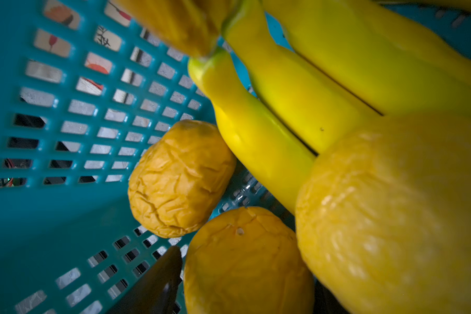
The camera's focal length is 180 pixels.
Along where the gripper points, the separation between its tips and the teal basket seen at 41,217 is 1.0 cm.
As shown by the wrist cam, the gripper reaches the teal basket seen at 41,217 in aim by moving up.
